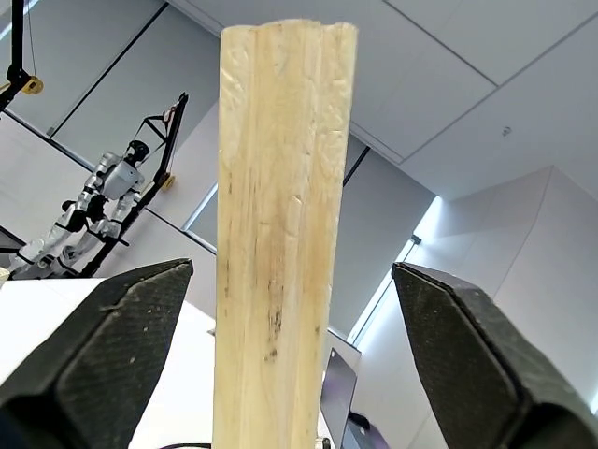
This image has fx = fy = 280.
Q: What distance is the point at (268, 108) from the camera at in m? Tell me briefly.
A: It's roughly 0.09 metres from the lens.
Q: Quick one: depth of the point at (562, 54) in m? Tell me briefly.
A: Around 1.29 metres.
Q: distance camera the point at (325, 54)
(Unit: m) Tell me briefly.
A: It's about 0.09 metres away.
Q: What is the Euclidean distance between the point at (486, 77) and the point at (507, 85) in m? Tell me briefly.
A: That's roughly 0.12 metres.
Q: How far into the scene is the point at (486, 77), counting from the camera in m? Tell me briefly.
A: Roughly 1.60 metres.
